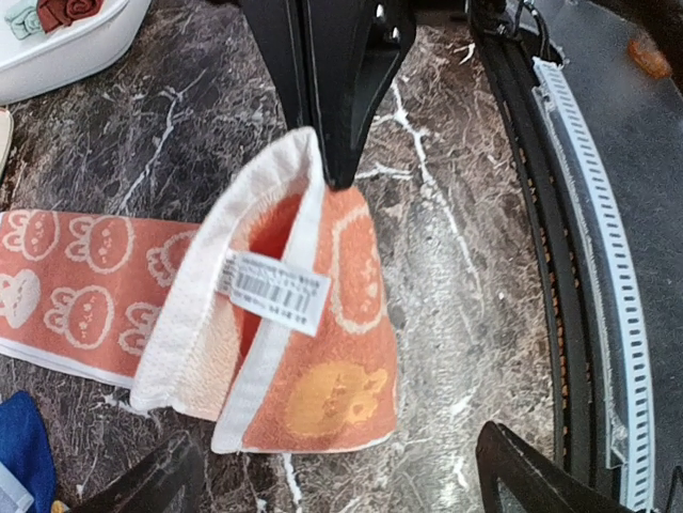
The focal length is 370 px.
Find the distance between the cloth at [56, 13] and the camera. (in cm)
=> About 33.6 centimeters.
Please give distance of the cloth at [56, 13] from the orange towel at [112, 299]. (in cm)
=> I'd say 45.7 centimeters.
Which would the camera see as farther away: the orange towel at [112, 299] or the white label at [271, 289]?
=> My answer is the orange towel.
